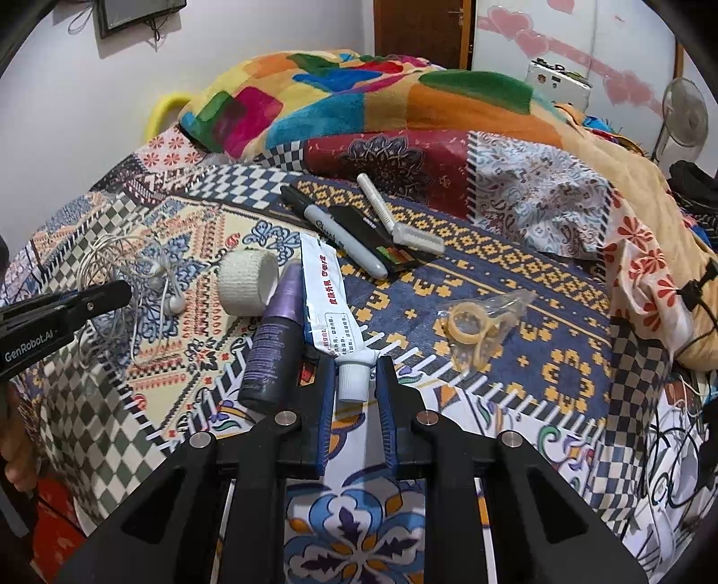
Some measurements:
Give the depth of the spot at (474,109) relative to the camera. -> About 239 millimetres
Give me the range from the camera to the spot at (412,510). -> About 95 millimetres
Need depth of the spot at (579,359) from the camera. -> About 126 millimetres
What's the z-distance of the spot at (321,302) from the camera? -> About 137 millimetres
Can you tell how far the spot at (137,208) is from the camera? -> About 278 millimetres
